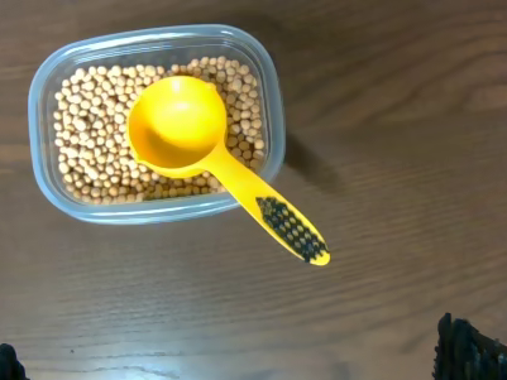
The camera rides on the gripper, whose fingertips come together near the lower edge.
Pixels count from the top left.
How much approach distance remains between the fingertips and the scoop @ (178,123)? No need to be exact. 200 millimeters
How far apart sideways are the gripper tips and the tub @ (42,114), and in what direction? No need to be exact. Left by 114 millimeters
In the wrist cam view, is the scoop @ (178,123) up or down from where the gripper points, and by how much? No need to be exact. Up by 20 millimeters
How much farther forward along the approach axis is the tub @ (42,114) than the fingertips? No need to be exact. 198 millimeters
